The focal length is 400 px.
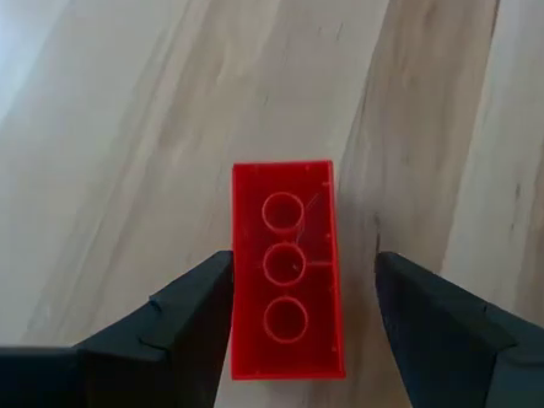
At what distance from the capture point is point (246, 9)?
168mm

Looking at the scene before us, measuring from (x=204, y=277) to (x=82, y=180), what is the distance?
9.2 centimetres

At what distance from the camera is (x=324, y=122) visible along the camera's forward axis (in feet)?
0.504

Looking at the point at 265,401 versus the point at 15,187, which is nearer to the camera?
the point at 265,401

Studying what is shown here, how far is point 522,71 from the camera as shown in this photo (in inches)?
6.06

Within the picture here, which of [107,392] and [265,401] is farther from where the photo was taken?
[265,401]

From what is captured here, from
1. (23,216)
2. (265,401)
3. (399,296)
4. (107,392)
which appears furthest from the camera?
(23,216)

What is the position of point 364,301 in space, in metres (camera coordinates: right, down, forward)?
(0.032, 0.034, 0.136)

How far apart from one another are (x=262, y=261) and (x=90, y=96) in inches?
4.03

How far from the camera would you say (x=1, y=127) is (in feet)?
0.527

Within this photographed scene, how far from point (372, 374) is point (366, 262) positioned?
37 mm

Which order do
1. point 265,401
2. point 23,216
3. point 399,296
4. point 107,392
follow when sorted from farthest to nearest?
point 23,216, point 265,401, point 399,296, point 107,392

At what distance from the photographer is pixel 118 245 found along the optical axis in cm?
14.6

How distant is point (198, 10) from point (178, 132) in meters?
0.056

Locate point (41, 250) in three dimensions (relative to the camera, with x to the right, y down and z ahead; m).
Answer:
(-0.086, 0.017, 0.147)

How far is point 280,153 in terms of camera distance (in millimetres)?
151

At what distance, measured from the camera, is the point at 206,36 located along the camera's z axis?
0.166 meters

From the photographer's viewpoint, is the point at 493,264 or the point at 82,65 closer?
the point at 493,264

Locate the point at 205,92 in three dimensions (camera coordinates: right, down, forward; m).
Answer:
(-0.027, -0.045, 0.160)

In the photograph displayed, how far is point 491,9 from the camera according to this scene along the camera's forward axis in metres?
0.162

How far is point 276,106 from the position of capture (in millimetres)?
156

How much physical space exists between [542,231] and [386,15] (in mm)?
104
